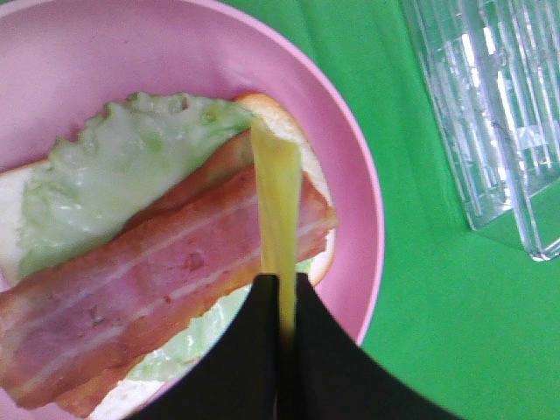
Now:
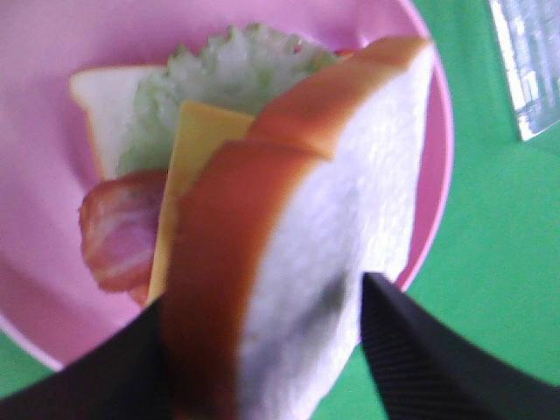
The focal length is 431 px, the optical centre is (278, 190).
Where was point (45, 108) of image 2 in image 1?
out of view
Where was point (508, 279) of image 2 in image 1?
[469, 379]
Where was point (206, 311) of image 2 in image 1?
moved
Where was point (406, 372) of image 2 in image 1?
on the gripper
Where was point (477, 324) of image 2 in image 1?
out of view
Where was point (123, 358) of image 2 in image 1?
on the gripper
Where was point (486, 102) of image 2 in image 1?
[430, 191]
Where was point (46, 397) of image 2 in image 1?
on the gripper
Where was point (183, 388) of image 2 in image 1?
on the gripper
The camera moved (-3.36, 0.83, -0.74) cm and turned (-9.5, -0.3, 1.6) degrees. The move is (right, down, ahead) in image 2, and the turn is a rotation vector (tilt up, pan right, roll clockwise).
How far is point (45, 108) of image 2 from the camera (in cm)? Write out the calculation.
Match in image 1: out of view, so can't triangulate
Depth by eye ~ 16.4 cm
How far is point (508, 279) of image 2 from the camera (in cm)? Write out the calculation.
Match in image 1: (469, 379)
Lens distortion: small
With the camera's turn undone = (469, 379) rotated by (9.5, 0.3, -1.6) degrees = (465, 294)
Shift in x = 465 - 508 = -43 px
Pixels from centre = 465 - 278 = 187 px
Depth = (focal length * move right - pixels from centre * move ahead) / shift = (431 * (-3.36) - 187 * (-0.74)) / (-43) = (-1448.16 - (-138.38)) / (-43) = -1309.78 / (-43) = 30.5 cm
